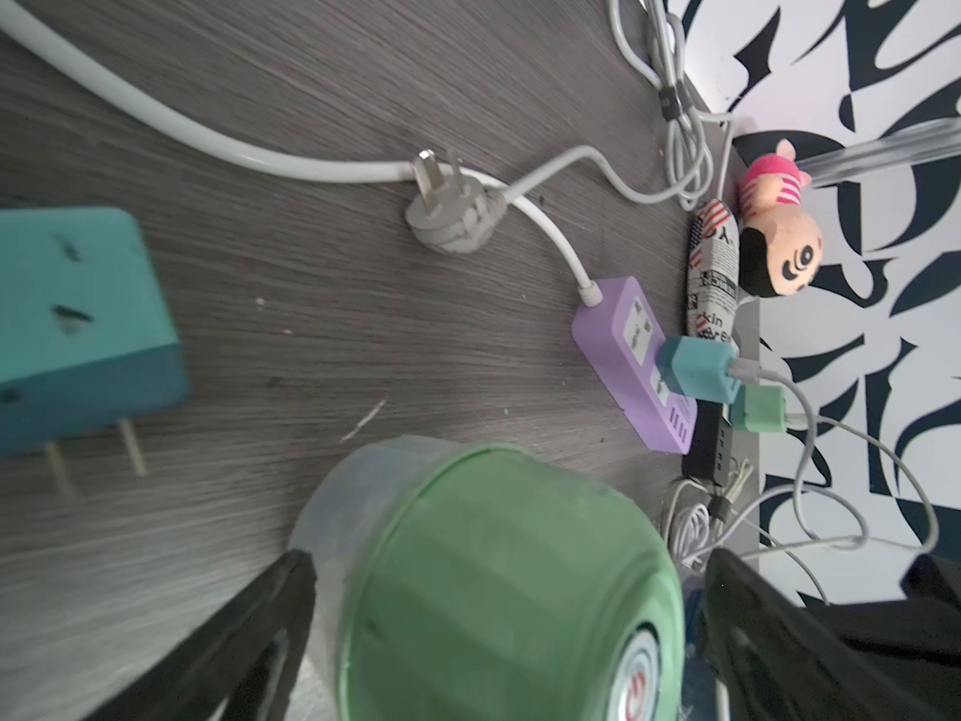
Would nudging the teal charger cube @ x=46, y=354 rightward in the camera's view give it more room from the plug @ x=454, y=214? no
A mislabeled point sits on the plug @ x=454, y=214 although it was supposed to mark the teal charger cube @ x=46, y=354. Is the mistake an offset to the left or right? right
